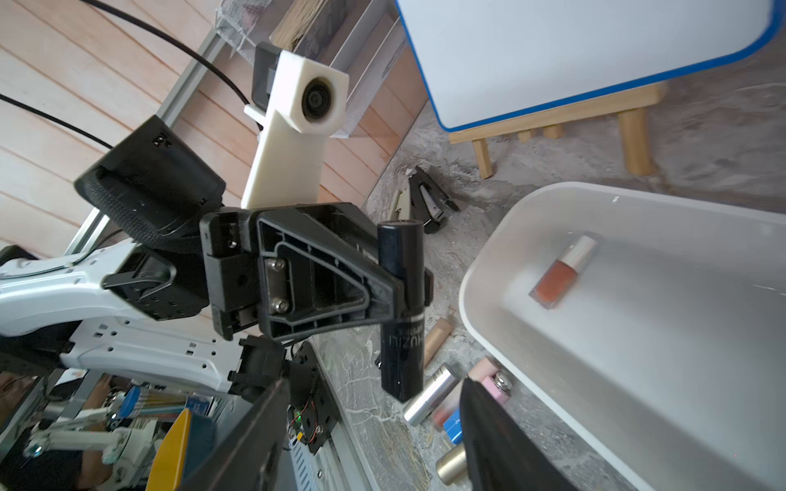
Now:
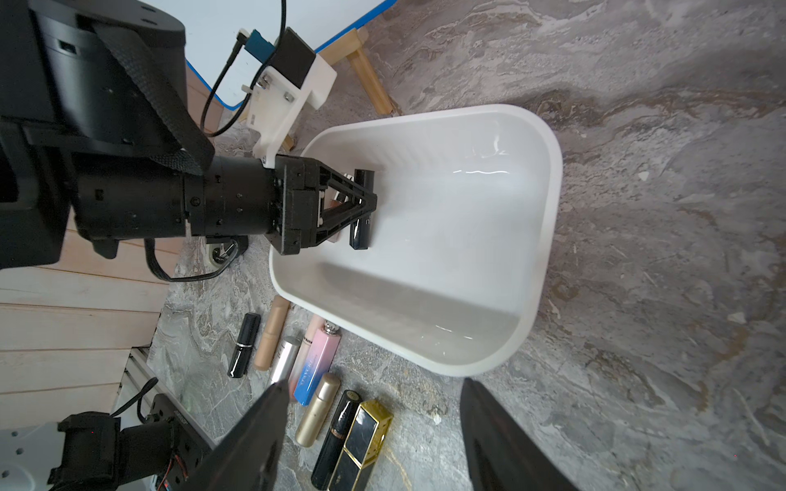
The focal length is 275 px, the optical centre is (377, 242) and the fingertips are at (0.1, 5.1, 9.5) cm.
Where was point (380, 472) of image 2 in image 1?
out of view
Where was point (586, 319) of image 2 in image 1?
out of view
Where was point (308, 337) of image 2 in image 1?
[472, 377]
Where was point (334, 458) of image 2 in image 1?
out of view
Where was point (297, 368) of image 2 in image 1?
[452, 402]
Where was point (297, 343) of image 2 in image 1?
[455, 375]
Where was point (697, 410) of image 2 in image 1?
out of view
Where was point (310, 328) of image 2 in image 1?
[477, 369]
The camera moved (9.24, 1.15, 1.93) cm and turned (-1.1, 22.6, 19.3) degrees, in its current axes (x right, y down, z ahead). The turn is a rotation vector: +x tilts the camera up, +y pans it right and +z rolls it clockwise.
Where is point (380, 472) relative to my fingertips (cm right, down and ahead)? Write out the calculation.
Same point in image 1: out of view, so can't triangulate
Estimated depth ≈ 23.1 cm
Right of the camera ≈ 0.3 cm
Down from the camera ≈ 18.1 cm
From the fingertips = (right, down, depth) - fingertips = (0.3, 18.1, 23.1) - (0.1, 5.1, 9.5) = (0.2, 13.0, 13.6) cm
Between the fingers? no
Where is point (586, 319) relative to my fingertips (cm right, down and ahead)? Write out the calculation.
Same point in image 1: out of view, so can't triangulate
Estimated depth ≈ 17.8 cm
Right of the camera ≈ 13.6 cm
Down from the camera ≈ 4.7 cm
From the fingertips = (right, down, depth) - fingertips = (13.6, 4.7, 17.8) - (0.1, 5.1, 9.5) = (13.5, -0.4, 8.3) cm
Between the fingers? no
